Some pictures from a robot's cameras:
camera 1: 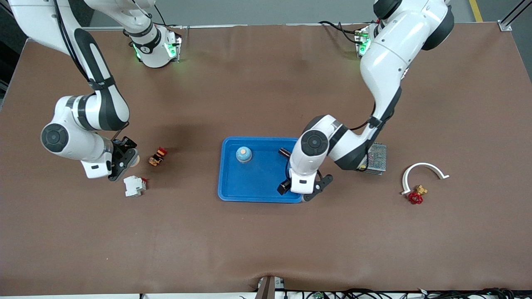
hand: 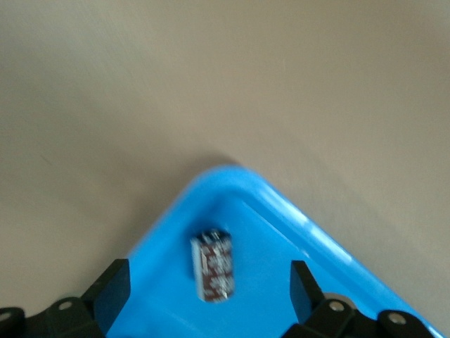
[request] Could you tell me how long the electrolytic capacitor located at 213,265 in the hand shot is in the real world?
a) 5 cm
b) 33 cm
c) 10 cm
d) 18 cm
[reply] a
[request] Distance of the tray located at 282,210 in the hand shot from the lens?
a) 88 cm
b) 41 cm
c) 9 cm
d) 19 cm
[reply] d
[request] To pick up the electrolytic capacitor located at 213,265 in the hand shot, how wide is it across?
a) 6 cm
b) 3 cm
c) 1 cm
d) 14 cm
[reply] b
